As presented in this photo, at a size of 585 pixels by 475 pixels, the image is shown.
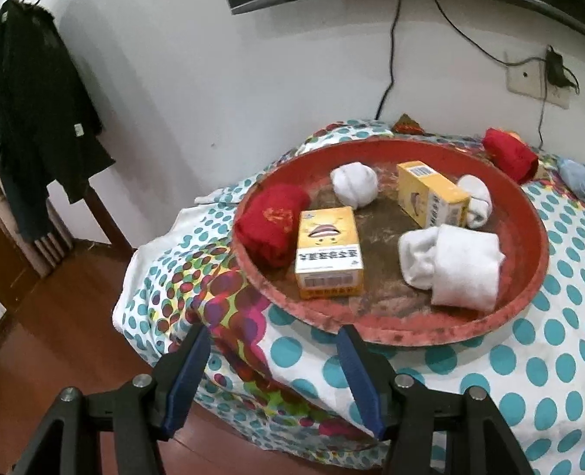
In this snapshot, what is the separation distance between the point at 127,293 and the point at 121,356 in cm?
74.0

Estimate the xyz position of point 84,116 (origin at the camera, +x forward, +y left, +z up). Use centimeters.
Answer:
(68.0, 74.8, 46.9)

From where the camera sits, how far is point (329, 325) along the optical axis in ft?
0.488

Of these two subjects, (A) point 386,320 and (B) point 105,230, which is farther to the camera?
(B) point 105,230

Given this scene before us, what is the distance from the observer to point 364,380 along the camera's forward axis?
0.078 metres

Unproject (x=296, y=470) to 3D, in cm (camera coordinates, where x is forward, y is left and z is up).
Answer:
(52.2, -2.7, -63.2)

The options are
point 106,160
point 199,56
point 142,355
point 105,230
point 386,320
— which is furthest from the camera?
point 105,230

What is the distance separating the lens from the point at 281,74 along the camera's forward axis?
0.514 meters

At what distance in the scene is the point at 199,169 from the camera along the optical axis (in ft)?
2.579

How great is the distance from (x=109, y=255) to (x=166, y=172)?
1217mm

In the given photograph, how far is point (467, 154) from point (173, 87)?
722 mm

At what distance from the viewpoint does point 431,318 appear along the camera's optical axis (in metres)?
0.174

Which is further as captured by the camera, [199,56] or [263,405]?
[199,56]

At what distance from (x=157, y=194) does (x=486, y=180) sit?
1.033 metres

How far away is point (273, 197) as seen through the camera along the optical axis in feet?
0.845

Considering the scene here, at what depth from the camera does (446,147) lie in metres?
0.319

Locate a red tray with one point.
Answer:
(532, 235)

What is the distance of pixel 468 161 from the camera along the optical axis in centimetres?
29.2

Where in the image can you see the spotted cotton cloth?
(537,368)
